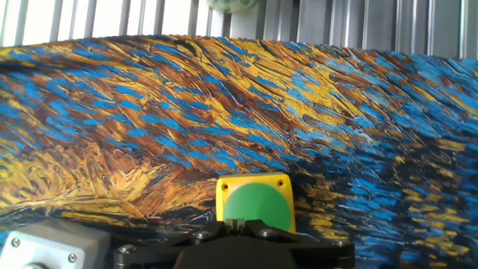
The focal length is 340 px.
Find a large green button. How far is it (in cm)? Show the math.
Pixel: (256, 202)
Endpoints: (228, 198), (288, 209)
Size in the image = sqrt((288 - 228)^2 + (209 - 198)^2) = 61 px
Real size ≈ 5.4 cm
Distance = focal length * real size / size in the image = 340 * 5.4 / 61 = 30.1 cm
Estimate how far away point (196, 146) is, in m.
0.39
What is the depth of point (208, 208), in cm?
38.1
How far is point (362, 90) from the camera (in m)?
0.40
